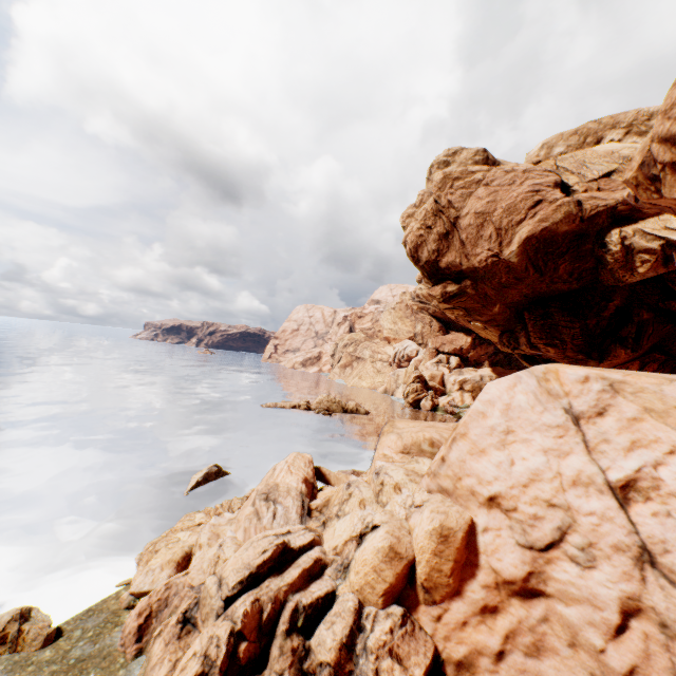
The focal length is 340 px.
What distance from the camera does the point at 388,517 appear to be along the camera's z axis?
32.4 feet

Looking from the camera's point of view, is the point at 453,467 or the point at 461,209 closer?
the point at 453,467

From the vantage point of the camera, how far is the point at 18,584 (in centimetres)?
1344

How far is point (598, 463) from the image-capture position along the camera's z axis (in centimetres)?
795

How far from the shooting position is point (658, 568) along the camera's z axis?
23.2 ft

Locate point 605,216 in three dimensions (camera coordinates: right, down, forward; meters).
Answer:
(23.39, -10.66, 29.53)

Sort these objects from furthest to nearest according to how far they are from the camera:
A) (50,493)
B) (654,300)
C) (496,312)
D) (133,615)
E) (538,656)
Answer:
(496,312), (654,300), (50,493), (133,615), (538,656)

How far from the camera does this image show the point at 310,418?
47406 millimetres

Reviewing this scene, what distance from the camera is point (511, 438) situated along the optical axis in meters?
8.87

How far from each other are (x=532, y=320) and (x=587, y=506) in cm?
3608

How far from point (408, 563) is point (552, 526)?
360 centimetres

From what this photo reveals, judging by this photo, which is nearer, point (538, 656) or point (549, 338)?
point (538, 656)

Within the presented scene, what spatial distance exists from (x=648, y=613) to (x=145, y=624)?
13.1m

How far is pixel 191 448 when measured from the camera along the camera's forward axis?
30703 mm

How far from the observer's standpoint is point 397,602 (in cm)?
867

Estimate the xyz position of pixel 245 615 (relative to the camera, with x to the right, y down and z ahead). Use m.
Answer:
(-2.15, 6.44, 7.86)

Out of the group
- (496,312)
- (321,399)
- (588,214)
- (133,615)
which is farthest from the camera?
(321,399)

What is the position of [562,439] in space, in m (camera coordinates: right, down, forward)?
(5.59, 2.54, 8.41)

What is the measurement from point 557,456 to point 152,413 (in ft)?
143

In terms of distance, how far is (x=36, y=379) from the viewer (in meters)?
53.3

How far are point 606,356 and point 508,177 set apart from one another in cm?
2110

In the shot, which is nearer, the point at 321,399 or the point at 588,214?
the point at 588,214

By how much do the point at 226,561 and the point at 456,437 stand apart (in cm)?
751
